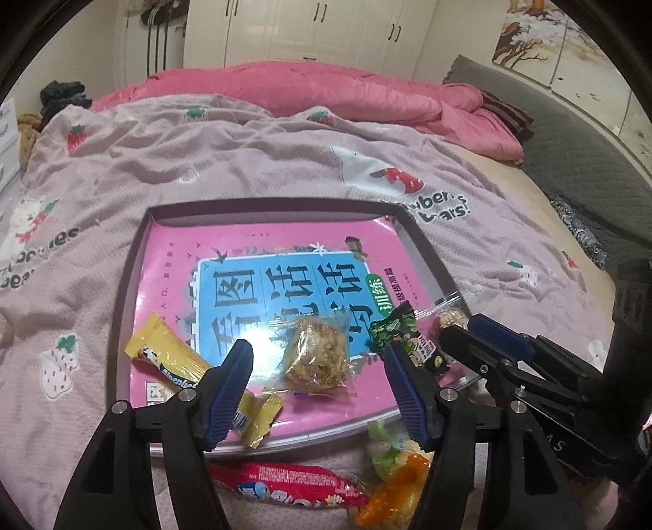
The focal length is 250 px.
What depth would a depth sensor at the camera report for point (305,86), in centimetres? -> 51.0
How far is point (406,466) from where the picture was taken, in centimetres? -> 10.3
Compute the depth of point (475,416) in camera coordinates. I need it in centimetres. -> 6.1
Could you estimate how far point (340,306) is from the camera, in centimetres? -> 22.2
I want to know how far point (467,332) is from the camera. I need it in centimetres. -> 13.5
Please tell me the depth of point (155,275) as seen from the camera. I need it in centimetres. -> 19.5
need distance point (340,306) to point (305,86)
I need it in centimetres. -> 59.9
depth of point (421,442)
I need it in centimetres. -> 6.3
